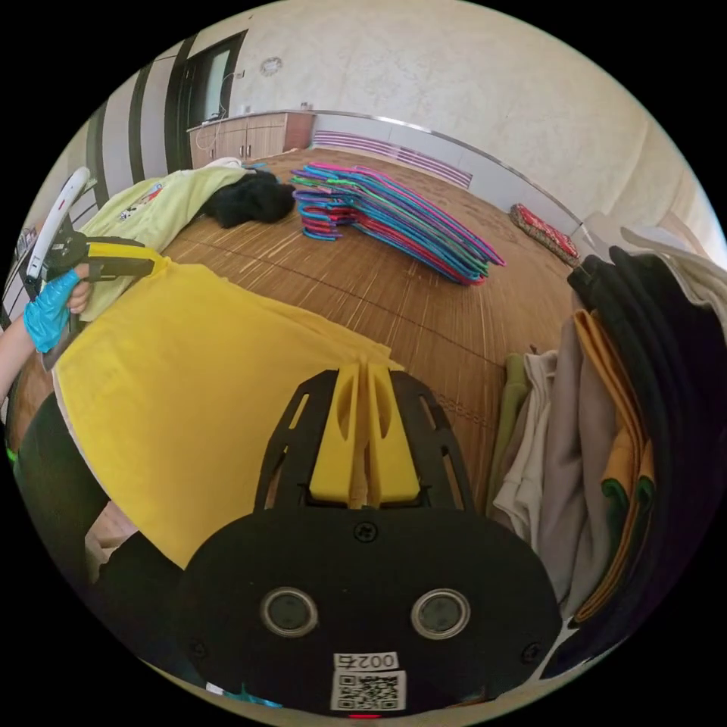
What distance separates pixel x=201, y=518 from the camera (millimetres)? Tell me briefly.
Pixel x=201, y=518 sits about 124 millimeters away.
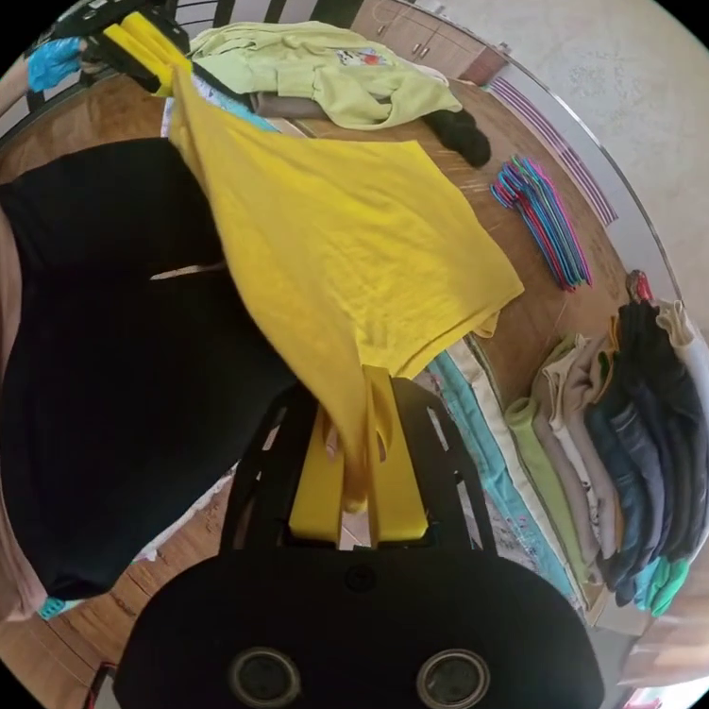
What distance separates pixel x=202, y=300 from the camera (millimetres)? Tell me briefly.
Pixel x=202, y=300 sits about 246 millimeters away.
